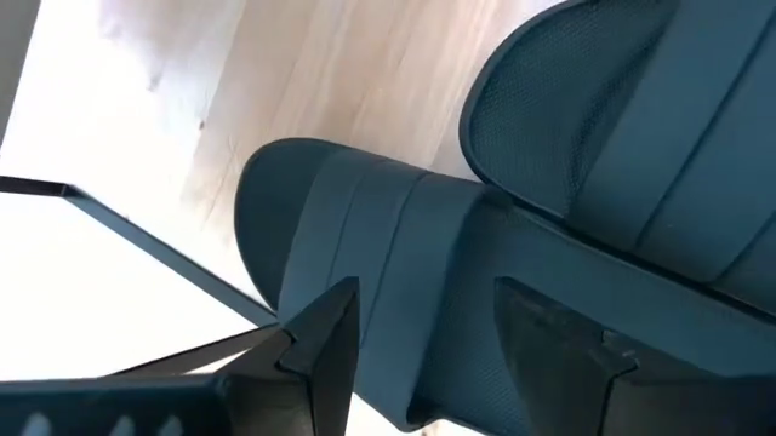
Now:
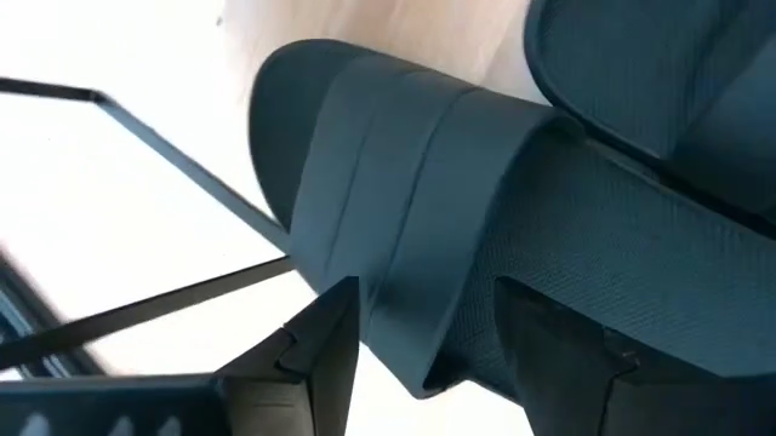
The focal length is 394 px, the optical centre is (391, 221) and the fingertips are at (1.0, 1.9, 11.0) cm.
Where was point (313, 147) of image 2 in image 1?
[300, 226]
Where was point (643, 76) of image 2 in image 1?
[542, 160]
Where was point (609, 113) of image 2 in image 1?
[524, 186]
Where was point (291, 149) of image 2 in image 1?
[275, 229]
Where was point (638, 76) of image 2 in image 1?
[539, 160]
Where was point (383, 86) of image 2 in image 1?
[359, 173]
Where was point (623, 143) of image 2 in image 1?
[536, 208]
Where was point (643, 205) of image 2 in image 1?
[558, 252]
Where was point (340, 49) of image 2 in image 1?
[321, 144]
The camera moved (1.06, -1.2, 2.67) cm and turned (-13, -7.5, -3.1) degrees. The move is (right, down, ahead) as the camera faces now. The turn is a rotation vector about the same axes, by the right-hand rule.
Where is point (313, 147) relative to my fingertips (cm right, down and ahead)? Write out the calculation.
In image 1: (300, 226)
Lens distortion: small
Without the rotation = (300, 226) rotated by (13, 7.5, 3.1) degrees = (354, 132)
Disparity in x = 354 - 313 = 41 px
Pixels from centre = 354 - 391 = -37 px
Depth = (focal length × move right - pixels from centre × move ahead) / disparity = (394 × 1.06 - (-37) × 2.67) / 41 = (417.64 - (-98.79)) / 41 = 516.43 / 41 = 12.6 cm
Right of the camera = (x - centre x) × depth / focal length = (313 - 391) × 12.6 / 394 = -2.5 cm
Down from the camera = (y - centre y) × depth / focal length = (147 - 221) × 12.6 / 394 = -2.4 cm
From the fingertips = (right, down, depth) - fingertips = (-2.5, -2.4, 12.6) - (1.0, 1.9, 11.0) = (-3.5, -4.3, 1.6) cm
Would the fingertips close on that exact spot? no
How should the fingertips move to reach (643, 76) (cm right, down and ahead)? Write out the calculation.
In image 1: (542, 160)
Lens distortion: small
Without the rotation = (542, 160) rotated by (13, 7.5, 3.1) degrees = (623, 67)
Disparity in x = 623 - 643 = -20 px
Pixels from centre = 623 - 391 = 232 px
Depth = (focal length × move right - pixels from centre × move ahead) / disparity = (394 × 1.06 - 232 × 2.67) / (-20) = (417.64 - 619.44) / (-20) = -201.8 / (-20) = 10.1 cm
Right of the camera = (x - centre x) × depth / focal length = (643 - 391) × 10.1 / 394 = 6.5 cm
Down from the camera = (y - centre y) × depth / focal length = (76 - 221) × 10.1 / 394 = -3.7 cm
From the fingertips = (right, down, depth) - fingertips = (6.5, -3.7, 10.1) - (1.0, 1.9, 11.0) = (5.5, -5.6, -0.9) cm
Would the fingertips close on that exact spot? no
